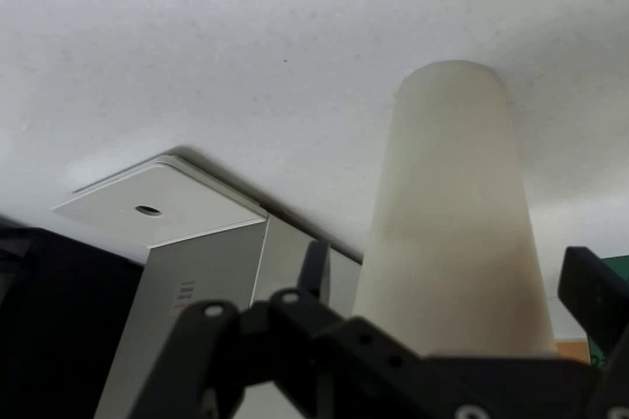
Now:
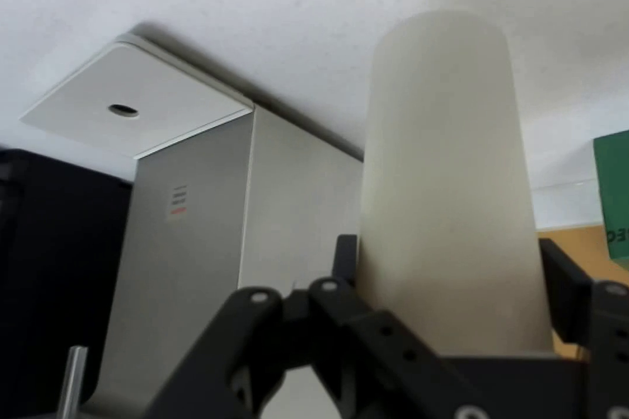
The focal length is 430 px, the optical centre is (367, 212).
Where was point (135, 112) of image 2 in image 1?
[158, 212]
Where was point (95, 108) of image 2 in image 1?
[123, 208]
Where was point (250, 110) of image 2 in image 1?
[264, 219]
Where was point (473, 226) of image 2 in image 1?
hidden
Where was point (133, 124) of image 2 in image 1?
[154, 221]
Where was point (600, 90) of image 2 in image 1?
[582, 225]
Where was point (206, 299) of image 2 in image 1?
hidden
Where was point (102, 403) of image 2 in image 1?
out of view
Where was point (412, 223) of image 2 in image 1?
hidden
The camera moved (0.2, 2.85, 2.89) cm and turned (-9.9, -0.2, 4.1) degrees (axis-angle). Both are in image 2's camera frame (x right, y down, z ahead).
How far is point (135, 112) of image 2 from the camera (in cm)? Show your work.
Same point in image 1: (158, 212)
Lens distortion: small
Without the rotation = (158, 212) rotated by (9.9, 0.2, -4.1) degrees = (155, 152)
Parallax in y = 152 - 112 = 40 px
Pixels from centre = 152 - 212 = -60 px
Depth = (focal length * move down - pixels from centre * move ahead) / parallax = (430 * 2.85 - (-60) * 2.89) / 40 = (1225.5 - (-173.4)) / 40 = 1398.9 / 40 = 35.0 cm
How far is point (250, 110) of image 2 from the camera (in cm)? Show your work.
Same point in image 1: (264, 219)
Lens distortion: small
Without the rotation = (264, 219) rotated by (9.9, 0.2, -4.1) degrees = (263, 152)
Parallax in y = 152 - 110 = 42 px
Pixels from centre = 152 - 212 = -60 px
Depth = (focal length * move down - pixels from centre * move ahead) / parallax = (430 * 2.85 - (-60) * 2.89) / 42 = (1225.5 - (-173.4)) / 42 = 1398.9 / 42 = 33.3 cm
